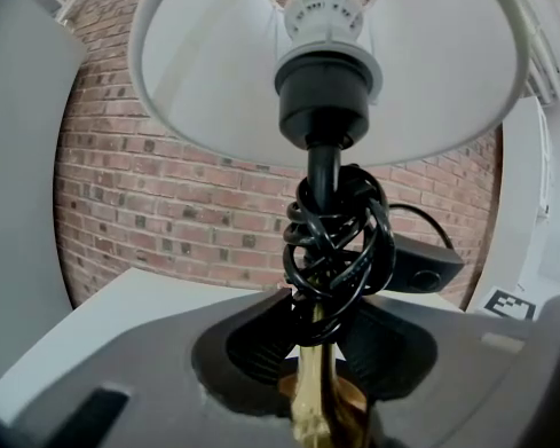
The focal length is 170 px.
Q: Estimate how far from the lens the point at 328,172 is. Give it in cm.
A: About 7.2 centimetres.
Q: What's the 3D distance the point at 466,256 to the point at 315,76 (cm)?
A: About 121.6 centimetres.
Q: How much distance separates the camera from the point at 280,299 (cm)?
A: About 8.2 centimetres.
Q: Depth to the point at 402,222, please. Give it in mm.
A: About 556 millimetres.
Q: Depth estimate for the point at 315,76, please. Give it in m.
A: About 0.057 metres.
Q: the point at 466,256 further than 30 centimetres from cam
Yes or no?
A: Yes.
